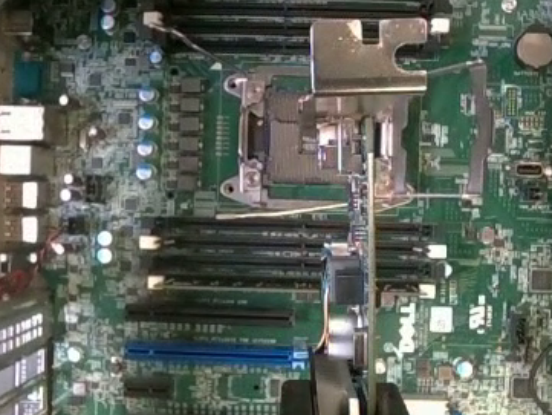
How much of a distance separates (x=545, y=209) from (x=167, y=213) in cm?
20.0

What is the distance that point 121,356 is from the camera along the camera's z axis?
328mm

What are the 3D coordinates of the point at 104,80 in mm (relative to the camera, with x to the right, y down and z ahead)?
(-92, -69, 329)

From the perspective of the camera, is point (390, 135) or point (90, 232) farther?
point (90, 232)

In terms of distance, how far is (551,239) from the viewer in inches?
12.24

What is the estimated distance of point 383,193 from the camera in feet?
1.020

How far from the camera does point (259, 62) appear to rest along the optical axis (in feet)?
1.058

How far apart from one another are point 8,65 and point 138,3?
75 millimetres

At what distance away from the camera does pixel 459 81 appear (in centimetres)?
31.4

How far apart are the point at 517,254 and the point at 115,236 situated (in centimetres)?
21.4

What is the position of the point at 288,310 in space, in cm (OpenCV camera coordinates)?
(0.7, 5.4, 31.8)

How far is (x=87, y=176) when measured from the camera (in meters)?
0.319

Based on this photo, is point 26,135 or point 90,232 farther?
point 90,232

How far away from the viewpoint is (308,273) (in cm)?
31.6

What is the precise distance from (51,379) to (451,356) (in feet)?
0.715

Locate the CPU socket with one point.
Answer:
(312, 133)

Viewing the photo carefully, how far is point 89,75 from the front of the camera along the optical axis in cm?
32.9
